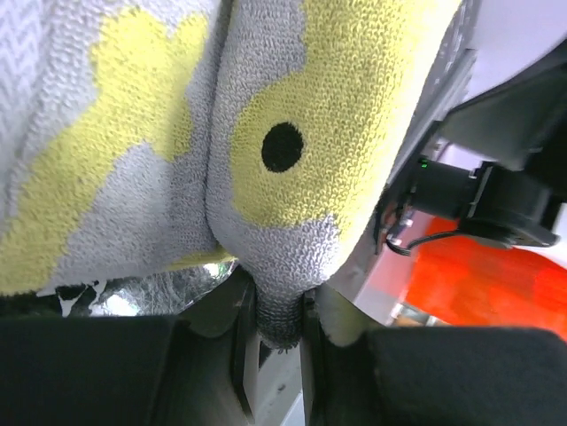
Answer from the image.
If you want to line up with the towel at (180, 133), is it a left or a right move?
Answer:
left
Please tell me the depth of the towel as seen from the camera. I need it in inches. Roughly is fine.
Answer:
4
